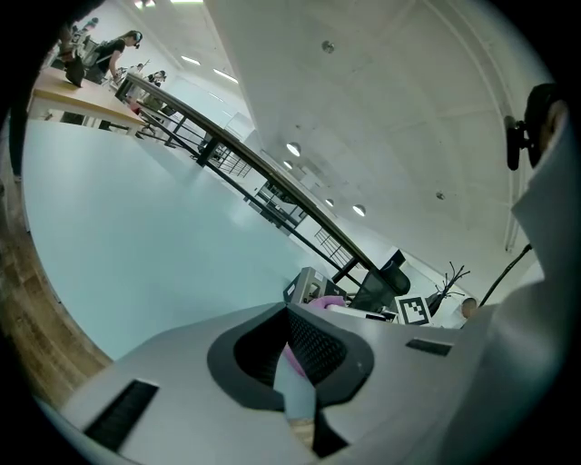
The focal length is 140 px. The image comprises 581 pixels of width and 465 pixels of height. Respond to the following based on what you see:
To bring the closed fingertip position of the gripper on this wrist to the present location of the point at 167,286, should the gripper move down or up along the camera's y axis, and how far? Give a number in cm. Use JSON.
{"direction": "down", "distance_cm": 2.2}

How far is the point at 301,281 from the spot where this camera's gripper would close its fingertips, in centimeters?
19.6

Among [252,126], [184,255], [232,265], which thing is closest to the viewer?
[184,255]

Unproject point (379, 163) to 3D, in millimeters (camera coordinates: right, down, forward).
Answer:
(2511, -1973, 3225)

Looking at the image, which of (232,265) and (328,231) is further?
(328,231)

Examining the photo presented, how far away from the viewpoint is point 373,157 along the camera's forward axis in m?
3.214

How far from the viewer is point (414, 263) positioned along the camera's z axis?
397.1cm

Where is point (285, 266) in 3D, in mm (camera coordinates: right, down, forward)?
(-17, 126, 499)

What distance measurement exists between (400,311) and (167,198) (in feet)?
1.839

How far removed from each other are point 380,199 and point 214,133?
5.194 m

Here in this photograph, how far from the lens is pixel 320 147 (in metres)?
4.425

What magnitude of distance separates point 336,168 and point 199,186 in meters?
5.350

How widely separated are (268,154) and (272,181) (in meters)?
7.357

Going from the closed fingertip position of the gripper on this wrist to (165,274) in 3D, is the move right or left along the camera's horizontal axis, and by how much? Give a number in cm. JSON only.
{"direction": "left", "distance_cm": 19.1}

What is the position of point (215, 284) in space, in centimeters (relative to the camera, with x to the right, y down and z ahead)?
(-13.3, 9.3, 21.7)

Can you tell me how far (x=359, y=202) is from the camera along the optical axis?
550.6cm

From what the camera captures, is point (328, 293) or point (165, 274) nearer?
point (165, 274)

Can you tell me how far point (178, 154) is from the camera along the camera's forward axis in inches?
21.90

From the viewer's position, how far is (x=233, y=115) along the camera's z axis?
4.155 meters

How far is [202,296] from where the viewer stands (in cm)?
18.0

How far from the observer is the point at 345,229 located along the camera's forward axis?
6.403m

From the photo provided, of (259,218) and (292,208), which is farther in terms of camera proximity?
(292,208)

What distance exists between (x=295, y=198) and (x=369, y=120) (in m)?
3.309

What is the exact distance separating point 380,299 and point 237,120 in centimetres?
664.5

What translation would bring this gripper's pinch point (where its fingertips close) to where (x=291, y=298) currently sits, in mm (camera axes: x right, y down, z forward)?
(-4, 92, 175)

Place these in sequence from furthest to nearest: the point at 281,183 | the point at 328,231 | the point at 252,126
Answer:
the point at 252,126, the point at 328,231, the point at 281,183

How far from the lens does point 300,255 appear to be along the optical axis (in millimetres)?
761
